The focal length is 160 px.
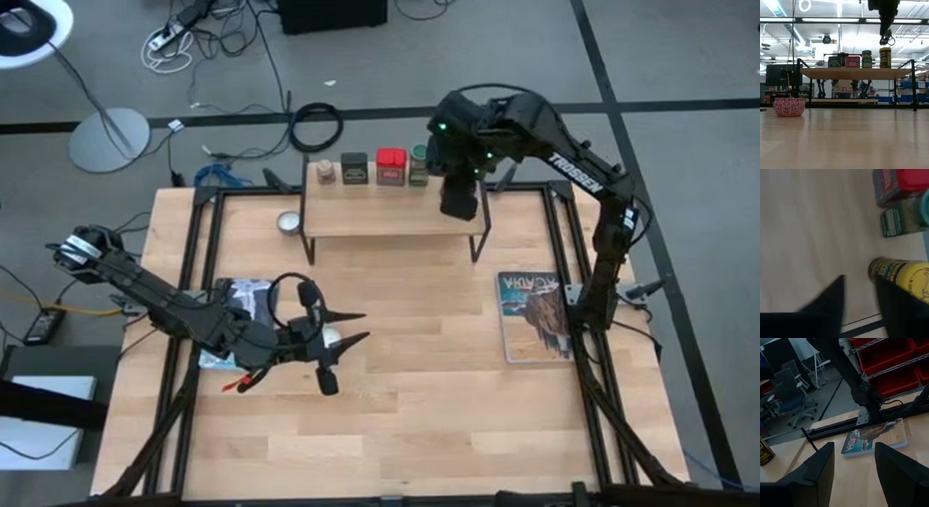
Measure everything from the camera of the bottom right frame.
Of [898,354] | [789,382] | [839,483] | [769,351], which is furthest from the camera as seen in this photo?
[769,351]

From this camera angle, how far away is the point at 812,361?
193.92 inches

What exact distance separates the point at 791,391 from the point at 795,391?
100mm

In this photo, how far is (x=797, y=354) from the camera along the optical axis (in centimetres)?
466.7

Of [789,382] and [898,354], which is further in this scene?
[789,382]

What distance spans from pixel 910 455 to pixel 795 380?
3.139 metres

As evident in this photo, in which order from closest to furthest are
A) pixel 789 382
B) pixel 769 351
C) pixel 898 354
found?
pixel 898 354
pixel 789 382
pixel 769 351

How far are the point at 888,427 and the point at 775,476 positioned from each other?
389 mm

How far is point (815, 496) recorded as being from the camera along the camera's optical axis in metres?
0.055

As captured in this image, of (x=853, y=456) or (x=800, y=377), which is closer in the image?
(x=853, y=456)

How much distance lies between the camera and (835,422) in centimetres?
78.3

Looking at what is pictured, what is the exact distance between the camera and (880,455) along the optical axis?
9.8 cm

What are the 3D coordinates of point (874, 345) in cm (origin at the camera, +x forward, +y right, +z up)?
(169.8, 31.4, 81.4)

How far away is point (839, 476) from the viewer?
48.9 cm

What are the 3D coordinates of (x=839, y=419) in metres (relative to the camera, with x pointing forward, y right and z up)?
(0.801, -0.025, 0.017)

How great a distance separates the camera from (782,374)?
127.90 inches

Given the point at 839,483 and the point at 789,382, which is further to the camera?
the point at 789,382

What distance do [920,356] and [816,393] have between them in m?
3.317

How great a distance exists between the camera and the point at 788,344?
430.9 cm

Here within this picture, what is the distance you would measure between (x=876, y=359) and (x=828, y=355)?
1.453m

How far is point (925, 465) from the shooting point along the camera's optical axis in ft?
1.300

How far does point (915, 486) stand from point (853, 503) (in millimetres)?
373

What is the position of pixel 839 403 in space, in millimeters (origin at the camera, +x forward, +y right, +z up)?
(3245, -92, 389)
